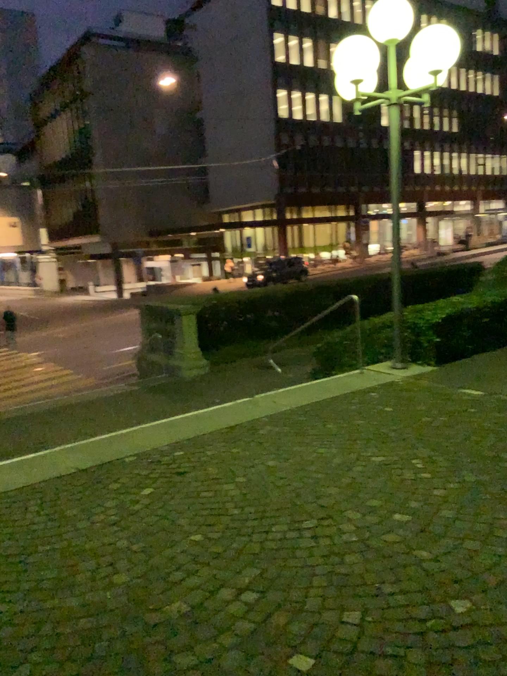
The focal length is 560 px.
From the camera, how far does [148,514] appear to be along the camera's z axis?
138 inches

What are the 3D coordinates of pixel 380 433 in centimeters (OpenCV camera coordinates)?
(107, 86, 473)

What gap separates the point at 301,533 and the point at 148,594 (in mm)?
909

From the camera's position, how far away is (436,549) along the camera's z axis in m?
2.89

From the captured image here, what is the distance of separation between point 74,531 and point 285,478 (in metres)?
1.43

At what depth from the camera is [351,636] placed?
2.30m

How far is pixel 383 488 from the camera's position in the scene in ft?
12.0

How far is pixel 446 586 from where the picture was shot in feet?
8.47

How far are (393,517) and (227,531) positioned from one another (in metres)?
0.96

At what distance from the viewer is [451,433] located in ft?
15.0

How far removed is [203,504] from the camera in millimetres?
3604

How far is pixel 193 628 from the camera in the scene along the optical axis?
2.40 meters

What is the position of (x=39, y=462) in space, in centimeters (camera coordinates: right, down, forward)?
(-173, 107, 459)

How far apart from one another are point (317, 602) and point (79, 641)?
1.04 meters

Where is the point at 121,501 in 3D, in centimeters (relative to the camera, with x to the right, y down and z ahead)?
(-87, 114, 374)

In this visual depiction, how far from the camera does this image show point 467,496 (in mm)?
3457
